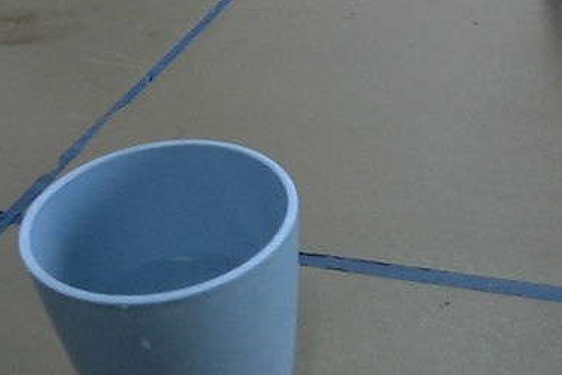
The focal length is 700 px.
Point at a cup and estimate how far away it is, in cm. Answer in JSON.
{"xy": [158, 252], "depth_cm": 24.7}
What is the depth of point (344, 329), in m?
0.302
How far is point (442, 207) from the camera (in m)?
0.365
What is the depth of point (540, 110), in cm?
43.6
